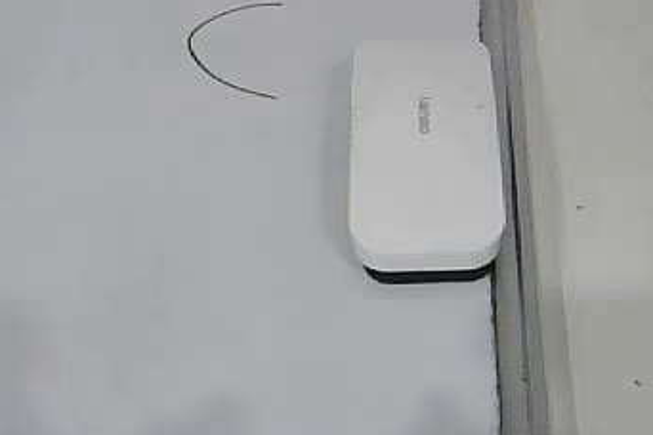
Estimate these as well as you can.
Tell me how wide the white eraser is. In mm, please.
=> Just about 60 mm.
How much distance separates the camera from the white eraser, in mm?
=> I'd estimate 366 mm.
